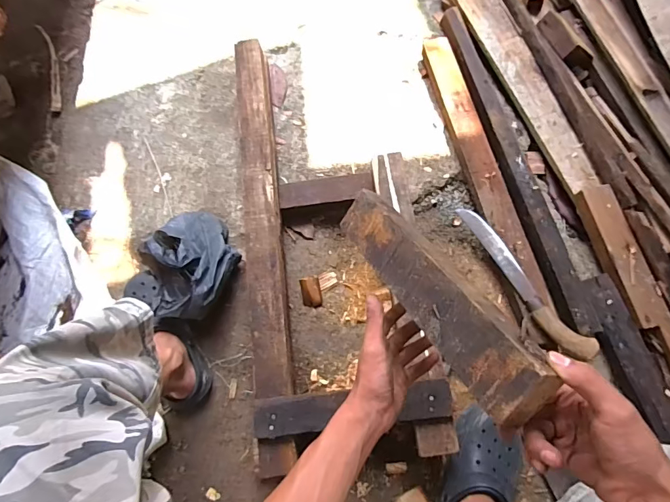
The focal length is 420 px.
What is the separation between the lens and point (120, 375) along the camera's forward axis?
0.468 m

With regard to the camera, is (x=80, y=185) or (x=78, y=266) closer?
(x=78, y=266)

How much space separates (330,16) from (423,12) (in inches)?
9.81

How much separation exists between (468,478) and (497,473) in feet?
0.166

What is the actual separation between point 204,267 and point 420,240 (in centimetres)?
47.4

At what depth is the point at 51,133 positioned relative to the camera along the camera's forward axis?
1045mm

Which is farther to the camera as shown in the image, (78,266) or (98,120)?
(98,120)

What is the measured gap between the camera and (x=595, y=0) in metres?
1.005

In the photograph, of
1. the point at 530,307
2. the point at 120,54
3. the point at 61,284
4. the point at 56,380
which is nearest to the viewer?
the point at 56,380

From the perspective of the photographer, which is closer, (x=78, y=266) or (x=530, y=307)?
(x=530, y=307)

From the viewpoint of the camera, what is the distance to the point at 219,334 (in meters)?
0.883

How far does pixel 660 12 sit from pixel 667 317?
2.216ft

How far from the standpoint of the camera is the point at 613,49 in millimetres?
971

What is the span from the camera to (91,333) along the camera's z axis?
472mm

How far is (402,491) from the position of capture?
0.753 m

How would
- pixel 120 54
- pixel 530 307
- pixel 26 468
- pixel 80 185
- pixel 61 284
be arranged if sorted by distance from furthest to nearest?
pixel 120 54 > pixel 80 185 > pixel 61 284 > pixel 530 307 > pixel 26 468

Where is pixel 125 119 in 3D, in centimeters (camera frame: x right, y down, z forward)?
(-52.0, -32.6, 104.5)

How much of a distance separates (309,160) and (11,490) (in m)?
0.804

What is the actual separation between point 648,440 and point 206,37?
1.234 metres

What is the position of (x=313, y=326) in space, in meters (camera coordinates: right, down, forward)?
(-0.045, 0.153, 0.861)

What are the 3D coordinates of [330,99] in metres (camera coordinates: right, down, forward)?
(-0.012, -0.378, 1.049)

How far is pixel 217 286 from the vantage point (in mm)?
799

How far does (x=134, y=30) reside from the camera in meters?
1.150
